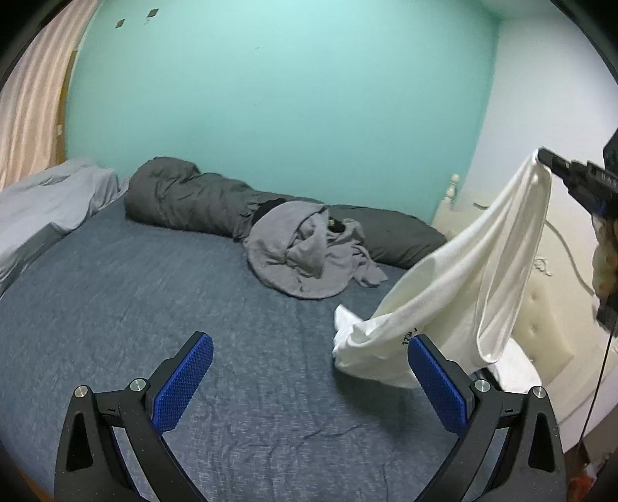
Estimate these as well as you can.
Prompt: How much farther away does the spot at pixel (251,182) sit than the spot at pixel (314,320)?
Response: 53.3 cm.

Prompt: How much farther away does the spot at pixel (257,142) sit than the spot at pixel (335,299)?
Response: 29.9 cm.

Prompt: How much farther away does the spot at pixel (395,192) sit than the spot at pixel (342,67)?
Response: 41.3 cm.

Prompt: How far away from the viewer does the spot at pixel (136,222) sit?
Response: 83.7 cm.

